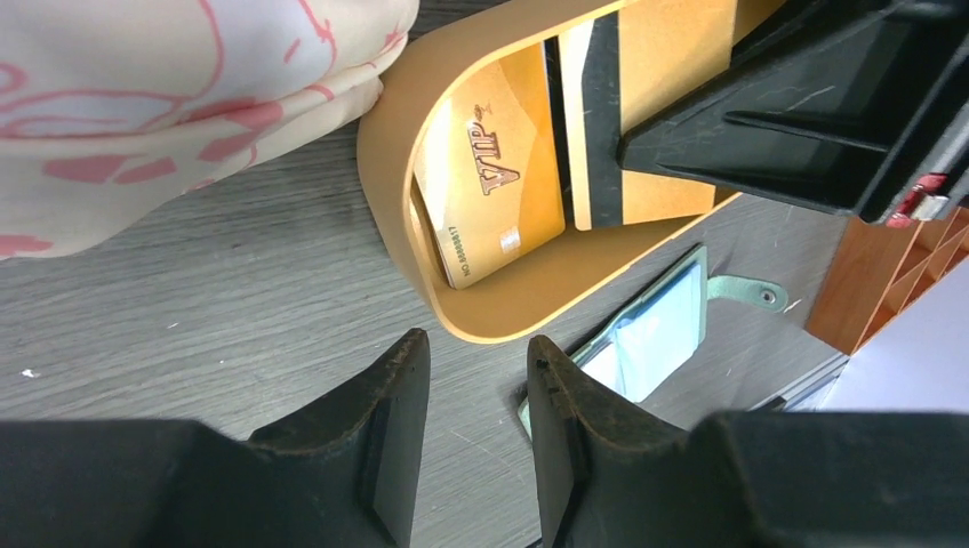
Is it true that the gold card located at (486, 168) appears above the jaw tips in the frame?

Yes.

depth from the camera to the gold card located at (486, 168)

17.1 cm.

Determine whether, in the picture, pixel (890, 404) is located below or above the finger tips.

Below.

